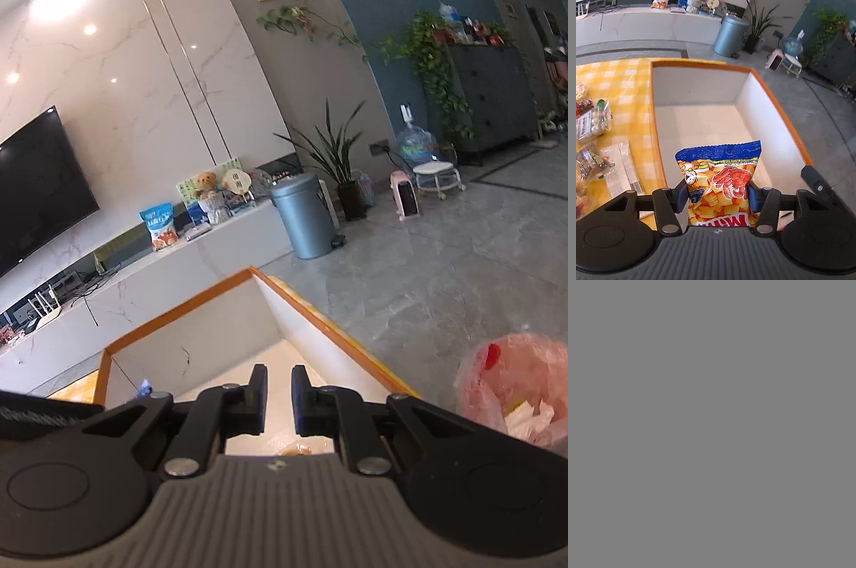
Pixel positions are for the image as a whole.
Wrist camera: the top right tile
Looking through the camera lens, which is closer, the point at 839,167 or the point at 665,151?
the point at 665,151

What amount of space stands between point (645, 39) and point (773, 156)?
155.8 centimetres

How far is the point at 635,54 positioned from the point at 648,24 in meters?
0.360

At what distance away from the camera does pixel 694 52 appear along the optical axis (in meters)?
1.279

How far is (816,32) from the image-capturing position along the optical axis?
1614 mm

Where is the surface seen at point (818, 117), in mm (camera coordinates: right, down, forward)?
(1026, -231, 1375)

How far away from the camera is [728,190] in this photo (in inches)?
4.45

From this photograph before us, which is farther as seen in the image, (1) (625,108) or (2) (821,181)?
(1) (625,108)

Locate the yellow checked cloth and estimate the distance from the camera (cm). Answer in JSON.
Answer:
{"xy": [631, 71], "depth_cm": 35.1}

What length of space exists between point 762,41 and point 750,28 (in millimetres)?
230

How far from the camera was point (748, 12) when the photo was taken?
1387 mm

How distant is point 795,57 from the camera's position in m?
1.697

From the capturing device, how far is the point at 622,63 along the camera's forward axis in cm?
36.0

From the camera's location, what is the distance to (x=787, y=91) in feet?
4.604

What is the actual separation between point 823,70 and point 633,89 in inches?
107.13

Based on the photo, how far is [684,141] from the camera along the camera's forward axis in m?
0.288

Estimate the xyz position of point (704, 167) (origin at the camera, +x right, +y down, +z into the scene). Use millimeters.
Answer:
(-9, 21, 122)

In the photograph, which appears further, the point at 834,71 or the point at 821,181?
the point at 834,71
